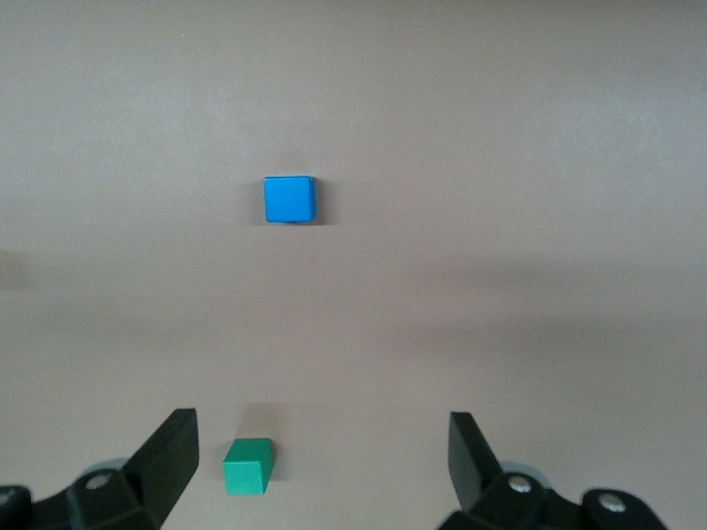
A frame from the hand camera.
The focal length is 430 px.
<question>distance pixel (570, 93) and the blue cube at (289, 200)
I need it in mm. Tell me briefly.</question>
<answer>Somewhere around 340 millimetres.</answer>
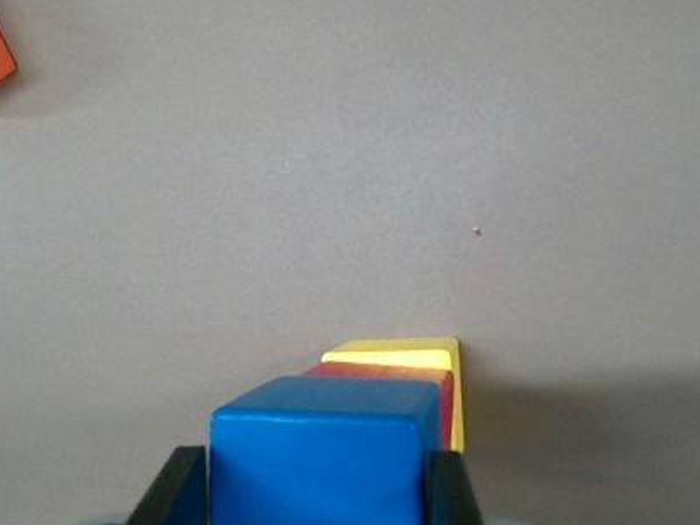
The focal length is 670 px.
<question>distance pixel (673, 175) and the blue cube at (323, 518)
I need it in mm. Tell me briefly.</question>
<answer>Somewhere around 212 millimetres.</answer>
